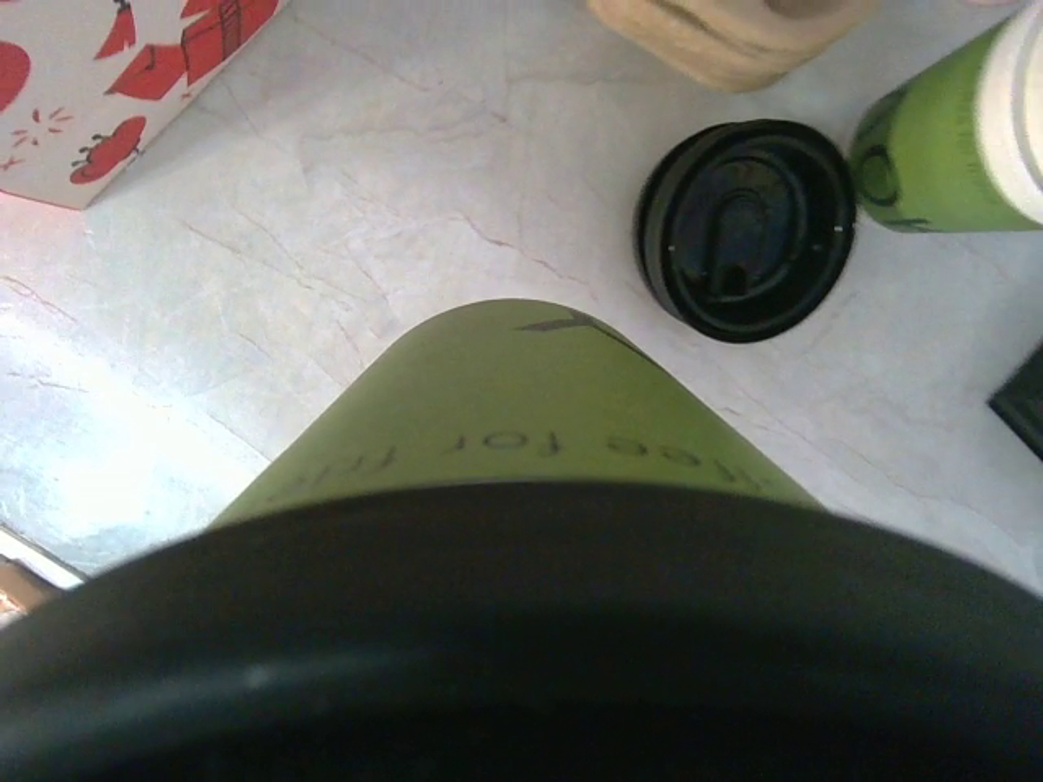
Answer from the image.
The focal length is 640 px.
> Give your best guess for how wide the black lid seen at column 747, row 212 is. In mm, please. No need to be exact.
Roughly 92 mm.
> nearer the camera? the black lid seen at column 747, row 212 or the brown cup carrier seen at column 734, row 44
The brown cup carrier.
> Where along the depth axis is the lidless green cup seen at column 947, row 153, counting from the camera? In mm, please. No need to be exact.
Roughly 232 mm.
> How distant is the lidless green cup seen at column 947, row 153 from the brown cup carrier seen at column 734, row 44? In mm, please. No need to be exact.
Roughly 89 mm.
